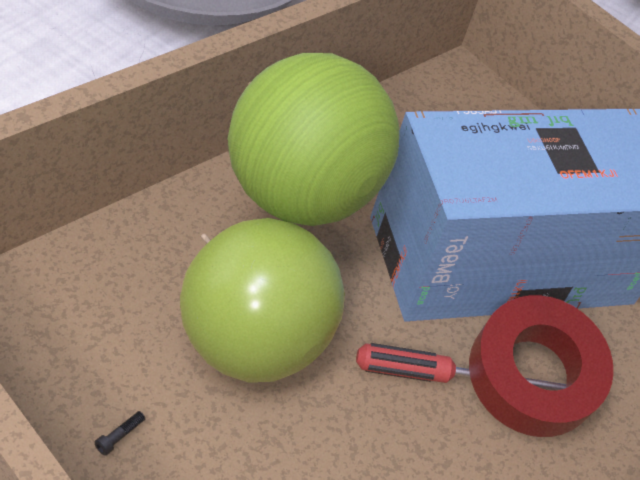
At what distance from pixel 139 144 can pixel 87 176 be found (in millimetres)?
29

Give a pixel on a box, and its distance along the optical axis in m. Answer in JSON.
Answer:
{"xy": [512, 210], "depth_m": 0.441}

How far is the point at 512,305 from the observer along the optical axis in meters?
0.464

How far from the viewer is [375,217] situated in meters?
0.519

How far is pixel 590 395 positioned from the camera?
0.447 meters

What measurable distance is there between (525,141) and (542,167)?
0.056 ft

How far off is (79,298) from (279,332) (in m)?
0.110

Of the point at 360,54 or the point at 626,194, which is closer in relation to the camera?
the point at 626,194

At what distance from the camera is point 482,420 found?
459 mm

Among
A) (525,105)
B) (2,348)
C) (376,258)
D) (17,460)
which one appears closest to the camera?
(17,460)

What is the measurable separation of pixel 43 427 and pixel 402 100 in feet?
0.943

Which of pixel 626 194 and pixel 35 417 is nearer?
pixel 35 417

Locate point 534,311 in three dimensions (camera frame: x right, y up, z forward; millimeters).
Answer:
(98, -33, 464)

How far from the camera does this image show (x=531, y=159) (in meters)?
0.465

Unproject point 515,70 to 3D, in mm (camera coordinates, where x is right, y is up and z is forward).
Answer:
(118, 103, 614)

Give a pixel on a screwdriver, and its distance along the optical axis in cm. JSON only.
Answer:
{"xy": [419, 365], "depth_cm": 45.8}

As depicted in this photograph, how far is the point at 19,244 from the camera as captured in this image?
0.473 metres

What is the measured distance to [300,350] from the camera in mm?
414

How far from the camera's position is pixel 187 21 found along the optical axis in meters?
0.578
